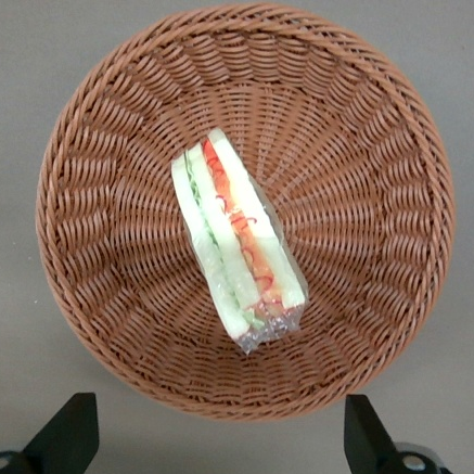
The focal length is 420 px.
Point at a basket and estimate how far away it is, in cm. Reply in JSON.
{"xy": [113, 327], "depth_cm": 32.6}
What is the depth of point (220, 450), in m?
0.393
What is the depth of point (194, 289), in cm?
34.4
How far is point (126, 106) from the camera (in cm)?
29.7
